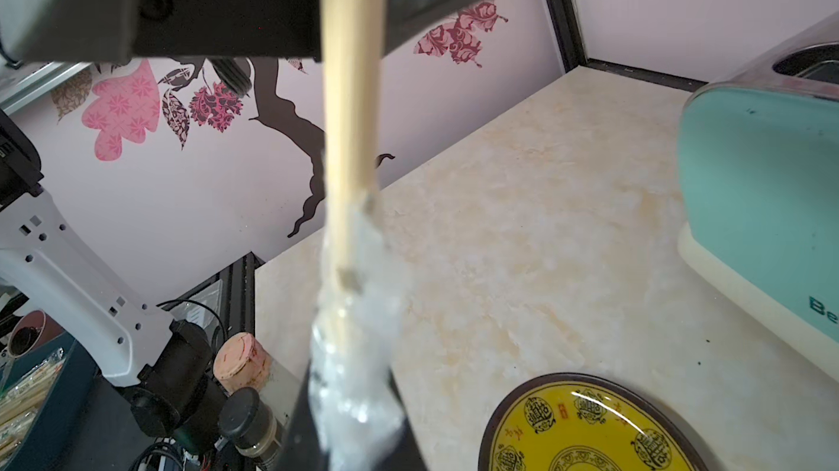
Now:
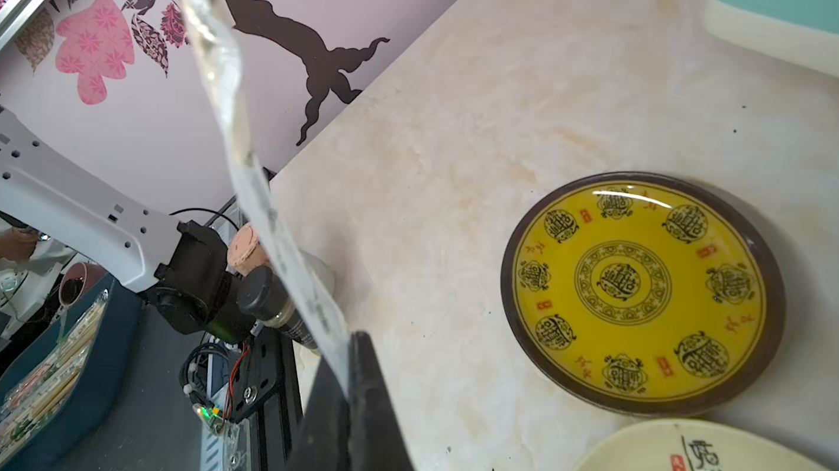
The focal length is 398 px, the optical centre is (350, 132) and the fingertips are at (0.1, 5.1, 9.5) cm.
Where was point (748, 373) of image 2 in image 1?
out of view
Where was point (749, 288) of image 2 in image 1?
out of view
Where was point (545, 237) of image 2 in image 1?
[523, 423]
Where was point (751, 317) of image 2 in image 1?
out of view
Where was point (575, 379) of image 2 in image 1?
out of view
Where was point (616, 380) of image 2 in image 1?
out of view
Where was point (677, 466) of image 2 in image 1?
out of view
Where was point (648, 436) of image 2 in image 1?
out of view
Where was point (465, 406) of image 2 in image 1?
out of view
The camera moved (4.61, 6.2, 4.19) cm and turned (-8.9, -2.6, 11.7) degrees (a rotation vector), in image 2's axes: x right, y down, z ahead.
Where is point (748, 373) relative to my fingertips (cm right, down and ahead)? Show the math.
Same point in image 1: out of view, so can't triangulate
Estimated depth ~ 19.7 cm
Right of the camera ~ 19.8 cm
Down from the camera ~ 11.2 cm
Offset = (right, down, depth) - fingertips = (19.8, 11.2, 19.7) - (0.1, 5.1, 9.5) = (19.7, 6.1, 10.2) cm
Would the fingertips close on that exact spot? no
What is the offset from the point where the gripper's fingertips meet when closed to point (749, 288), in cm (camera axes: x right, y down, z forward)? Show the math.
Same point in image 1: out of view, so can't triangulate
Estimated depth ~ 21.9 cm
Right of the camera ~ 22.1 cm
Down from the camera ~ 8.1 cm
Offset = (right, down, depth) - fingertips = (22.1, 8.1, 21.9) - (0.1, 5.1, 9.5) = (22.0, 3.0, 12.4) cm
Would the fingertips close on that exact spot? no
